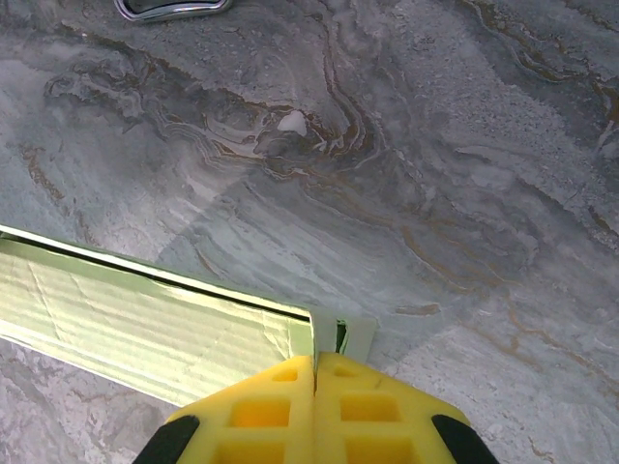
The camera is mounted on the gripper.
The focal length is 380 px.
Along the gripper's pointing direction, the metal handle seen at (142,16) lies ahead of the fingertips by 284 millimeters.
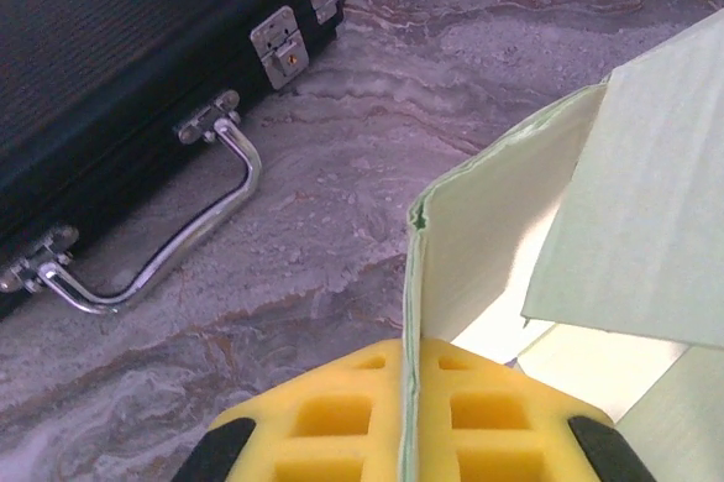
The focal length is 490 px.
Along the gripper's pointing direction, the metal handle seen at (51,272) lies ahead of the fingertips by 96 millimeters.
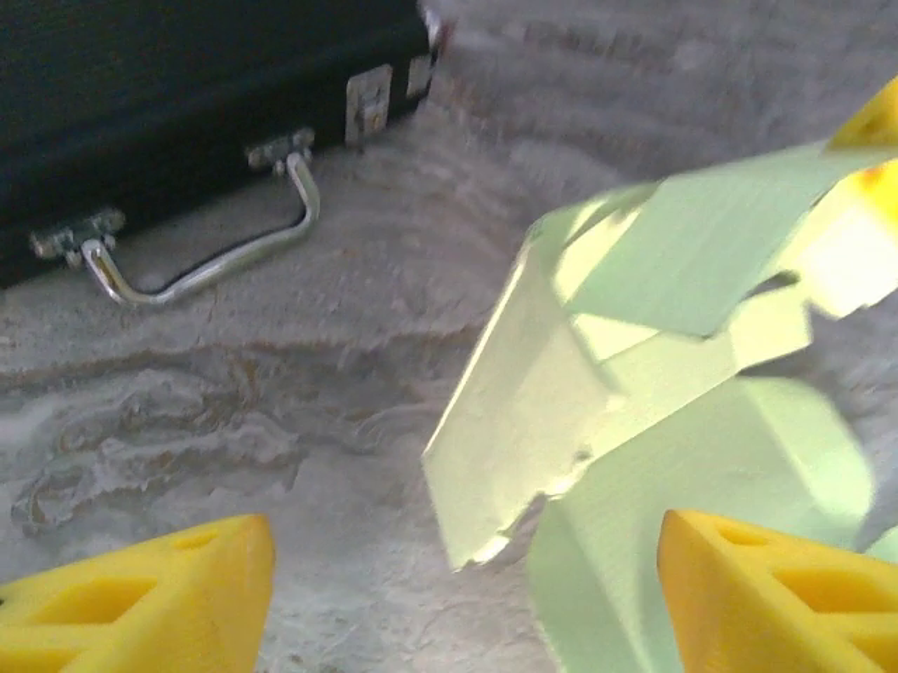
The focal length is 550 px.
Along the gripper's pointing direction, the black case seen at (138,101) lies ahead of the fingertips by 166 millimeters.
